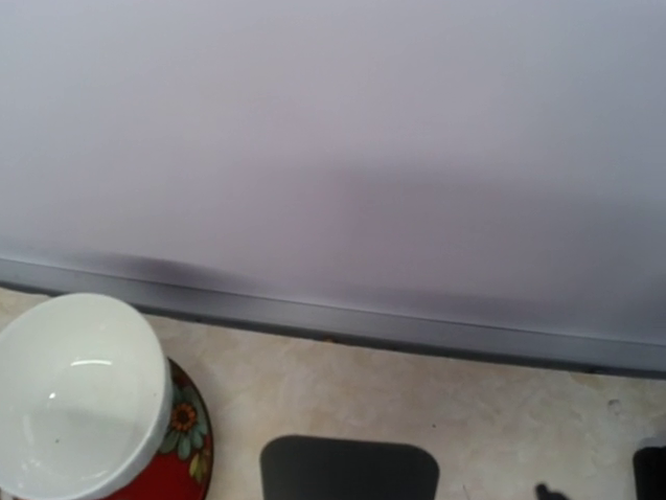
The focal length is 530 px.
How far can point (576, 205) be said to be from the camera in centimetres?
26.0

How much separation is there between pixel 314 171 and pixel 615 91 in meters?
0.147

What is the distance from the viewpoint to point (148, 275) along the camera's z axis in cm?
38.9

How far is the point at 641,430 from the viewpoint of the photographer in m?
0.318

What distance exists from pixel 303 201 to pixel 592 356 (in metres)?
0.237

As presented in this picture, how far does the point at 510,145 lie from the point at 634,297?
15.9cm

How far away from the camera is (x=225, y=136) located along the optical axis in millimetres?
261

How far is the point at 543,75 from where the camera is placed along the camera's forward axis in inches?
8.04

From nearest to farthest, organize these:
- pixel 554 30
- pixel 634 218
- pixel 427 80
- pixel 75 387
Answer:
1. pixel 554 30
2. pixel 427 80
3. pixel 634 218
4. pixel 75 387

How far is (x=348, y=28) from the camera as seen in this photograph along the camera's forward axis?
0.664ft

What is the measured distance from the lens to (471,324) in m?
0.375

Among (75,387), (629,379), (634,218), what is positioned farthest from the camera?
(629,379)

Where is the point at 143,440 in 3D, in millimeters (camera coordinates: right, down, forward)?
(-93, 94, 246)

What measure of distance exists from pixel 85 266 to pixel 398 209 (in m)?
0.256

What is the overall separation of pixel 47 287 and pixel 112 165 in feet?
0.512

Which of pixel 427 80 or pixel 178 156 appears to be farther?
pixel 178 156

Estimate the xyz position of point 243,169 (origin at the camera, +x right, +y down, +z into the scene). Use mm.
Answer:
(-48, -42, 279)

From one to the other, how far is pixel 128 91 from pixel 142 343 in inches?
5.36

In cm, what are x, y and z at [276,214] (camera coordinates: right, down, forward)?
(-3.2, -2.0, 30.6)

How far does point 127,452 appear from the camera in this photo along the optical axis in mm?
291

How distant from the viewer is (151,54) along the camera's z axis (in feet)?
0.740

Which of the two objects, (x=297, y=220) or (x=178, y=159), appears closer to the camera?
(x=178, y=159)

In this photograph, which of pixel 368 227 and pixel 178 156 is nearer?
pixel 178 156
